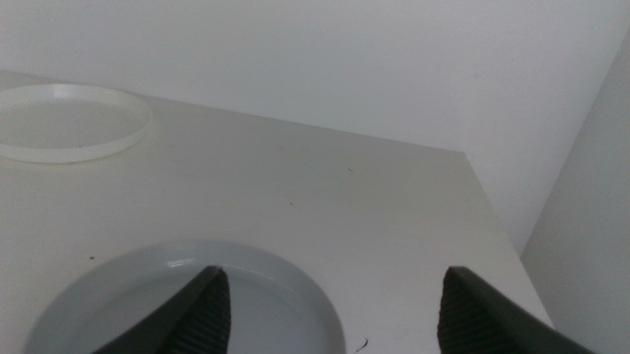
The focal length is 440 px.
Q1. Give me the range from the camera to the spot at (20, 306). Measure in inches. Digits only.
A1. 11.4

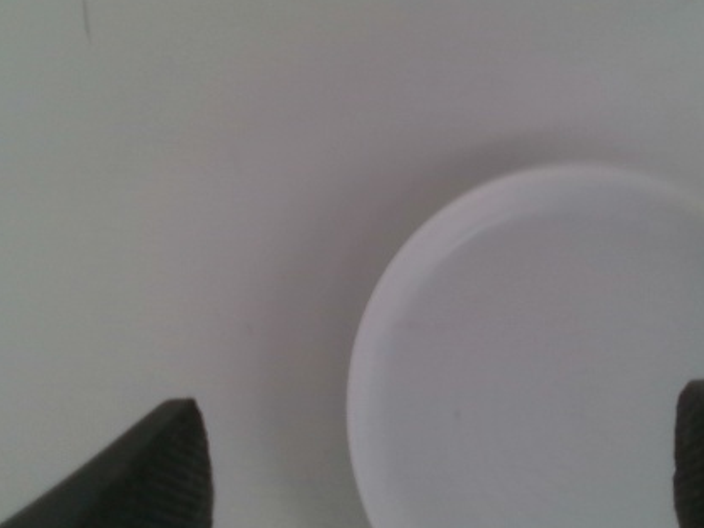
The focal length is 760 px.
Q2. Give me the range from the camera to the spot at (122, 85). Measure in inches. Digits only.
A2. 12.6

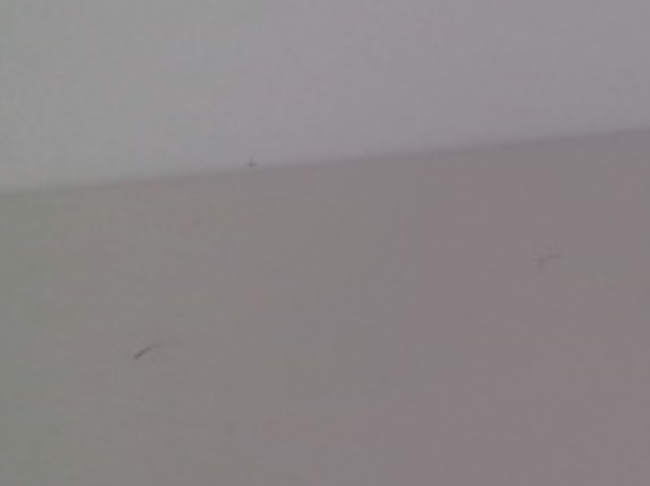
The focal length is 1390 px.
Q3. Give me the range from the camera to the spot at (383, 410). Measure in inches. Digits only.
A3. 18.0

